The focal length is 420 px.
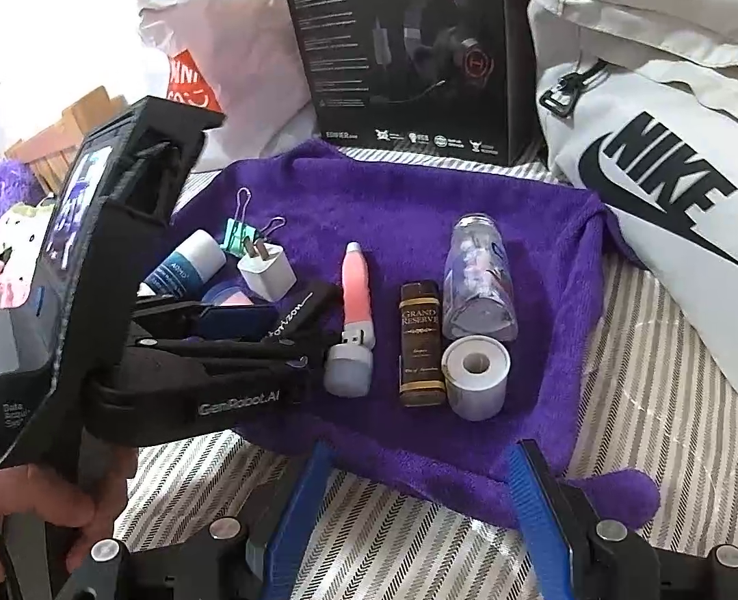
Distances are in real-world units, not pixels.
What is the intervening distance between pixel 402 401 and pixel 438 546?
7.2 centimetres

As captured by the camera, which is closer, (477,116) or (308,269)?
(308,269)

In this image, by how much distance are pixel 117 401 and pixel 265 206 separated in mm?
290

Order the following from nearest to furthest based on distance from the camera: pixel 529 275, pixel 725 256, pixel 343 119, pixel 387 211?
pixel 725 256
pixel 529 275
pixel 387 211
pixel 343 119

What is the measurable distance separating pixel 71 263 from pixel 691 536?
25.4 centimetres

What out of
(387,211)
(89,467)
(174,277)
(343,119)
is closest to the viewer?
(89,467)

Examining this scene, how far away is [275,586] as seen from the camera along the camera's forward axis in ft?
0.214

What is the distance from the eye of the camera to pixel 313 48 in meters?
0.359

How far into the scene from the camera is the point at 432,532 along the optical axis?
0.161 meters

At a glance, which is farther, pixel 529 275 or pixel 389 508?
pixel 529 275

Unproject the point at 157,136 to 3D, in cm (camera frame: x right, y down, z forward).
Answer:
(-6.3, -4.9, 10.6)

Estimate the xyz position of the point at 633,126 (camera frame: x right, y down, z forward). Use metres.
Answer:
(0.151, -0.108, 0.197)

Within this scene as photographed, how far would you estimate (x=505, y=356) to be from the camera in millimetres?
177

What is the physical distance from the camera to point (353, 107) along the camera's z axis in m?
0.392

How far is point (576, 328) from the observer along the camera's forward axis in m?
0.176

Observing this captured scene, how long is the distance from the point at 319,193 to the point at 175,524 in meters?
0.273

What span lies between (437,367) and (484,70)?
0.246 meters

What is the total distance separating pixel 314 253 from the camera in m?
0.305

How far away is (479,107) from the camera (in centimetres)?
32.5

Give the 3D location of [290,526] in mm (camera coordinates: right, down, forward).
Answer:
(-18, 47, 79)

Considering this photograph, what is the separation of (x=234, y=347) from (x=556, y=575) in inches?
5.43

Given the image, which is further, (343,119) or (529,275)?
(343,119)

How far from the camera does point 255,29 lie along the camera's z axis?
1.128 ft
